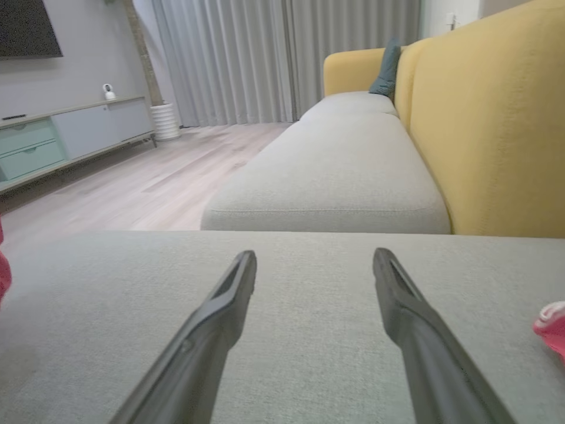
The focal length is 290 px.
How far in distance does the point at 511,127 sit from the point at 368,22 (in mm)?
3374

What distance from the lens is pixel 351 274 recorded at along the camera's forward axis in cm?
32.7

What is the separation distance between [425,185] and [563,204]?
10.24 inches

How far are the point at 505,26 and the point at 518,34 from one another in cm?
6.2

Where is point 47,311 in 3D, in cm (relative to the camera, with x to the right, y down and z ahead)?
(-27.9, 11.9, 35.4)

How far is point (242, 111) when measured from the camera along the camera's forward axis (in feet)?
12.903

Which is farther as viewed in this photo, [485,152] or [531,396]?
[485,152]

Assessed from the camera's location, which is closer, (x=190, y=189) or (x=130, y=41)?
(x=190, y=189)

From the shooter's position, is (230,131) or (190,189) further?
(230,131)

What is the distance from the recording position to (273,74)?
3.627 m

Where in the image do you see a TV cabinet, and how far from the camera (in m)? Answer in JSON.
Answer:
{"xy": [33, 146], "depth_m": 2.089}

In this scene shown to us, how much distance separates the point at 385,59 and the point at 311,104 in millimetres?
1581

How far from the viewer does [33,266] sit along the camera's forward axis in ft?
1.567

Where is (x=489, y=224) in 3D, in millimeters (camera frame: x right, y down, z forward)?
(368, 21, 480)

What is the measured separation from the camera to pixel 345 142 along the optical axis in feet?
3.147

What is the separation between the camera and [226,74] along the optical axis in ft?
12.433

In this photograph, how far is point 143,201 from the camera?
1.788 m

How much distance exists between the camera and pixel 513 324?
230 mm
